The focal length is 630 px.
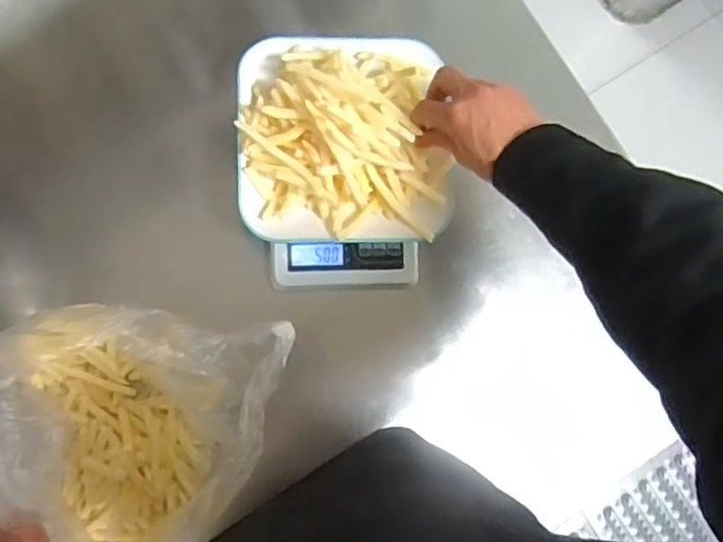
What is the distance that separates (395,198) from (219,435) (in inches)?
10.93

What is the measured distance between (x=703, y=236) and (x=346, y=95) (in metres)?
0.314

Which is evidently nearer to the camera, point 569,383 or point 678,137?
point 569,383

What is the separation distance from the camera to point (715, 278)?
38.2 cm

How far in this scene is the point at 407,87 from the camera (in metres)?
0.624

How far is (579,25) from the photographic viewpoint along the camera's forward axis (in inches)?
64.85

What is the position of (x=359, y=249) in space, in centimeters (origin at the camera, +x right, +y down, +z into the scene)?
(-0.4, -2.1, 64.0)

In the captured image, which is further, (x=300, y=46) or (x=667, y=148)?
(x=667, y=148)

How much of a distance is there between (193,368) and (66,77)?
33.2 cm

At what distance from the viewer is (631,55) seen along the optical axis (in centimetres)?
168.9

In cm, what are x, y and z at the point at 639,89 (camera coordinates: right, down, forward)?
(73.6, -48.0, 173.3)

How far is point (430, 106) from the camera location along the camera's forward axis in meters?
0.583

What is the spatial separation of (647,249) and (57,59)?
580 millimetres

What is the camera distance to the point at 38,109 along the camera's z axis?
0.641 meters

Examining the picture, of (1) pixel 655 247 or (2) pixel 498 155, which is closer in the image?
(1) pixel 655 247

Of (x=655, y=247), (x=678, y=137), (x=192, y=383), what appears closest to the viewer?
(x=655, y=247)

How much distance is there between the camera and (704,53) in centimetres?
166.1

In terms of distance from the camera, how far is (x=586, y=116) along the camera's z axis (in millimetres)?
731

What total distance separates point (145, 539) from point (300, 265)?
0.301 meters

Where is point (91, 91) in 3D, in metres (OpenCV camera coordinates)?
(-0.278, -0.184, 0.635)

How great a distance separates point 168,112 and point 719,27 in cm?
151.6

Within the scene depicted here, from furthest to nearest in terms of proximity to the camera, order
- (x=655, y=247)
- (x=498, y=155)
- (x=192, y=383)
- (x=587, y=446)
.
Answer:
(x=587, y=446)
(x=192, y=383)
(x=498, y=155)
(x=655, y=247)

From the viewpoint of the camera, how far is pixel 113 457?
1.854 ft
